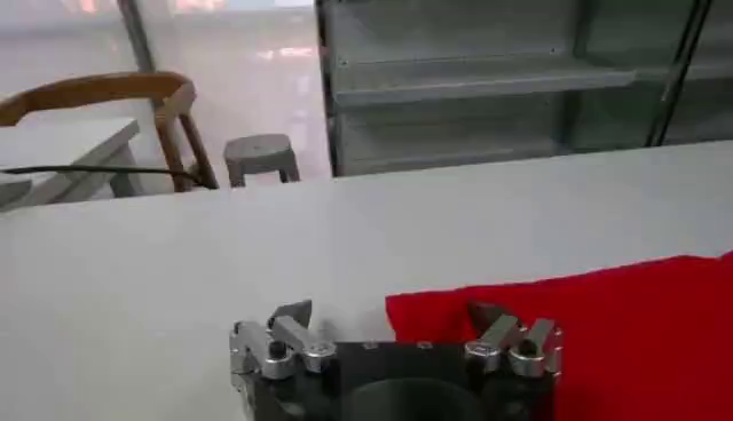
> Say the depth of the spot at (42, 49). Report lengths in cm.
I'd say 143.1 cm.
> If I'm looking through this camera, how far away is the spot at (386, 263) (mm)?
The depth is 280 mm.
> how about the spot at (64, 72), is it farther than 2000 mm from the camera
no
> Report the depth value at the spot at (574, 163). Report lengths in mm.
Roughly 420 mm from the viewpoint.
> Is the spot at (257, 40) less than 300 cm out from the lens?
yes
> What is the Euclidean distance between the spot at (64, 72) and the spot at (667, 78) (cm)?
approx 207.6 cm
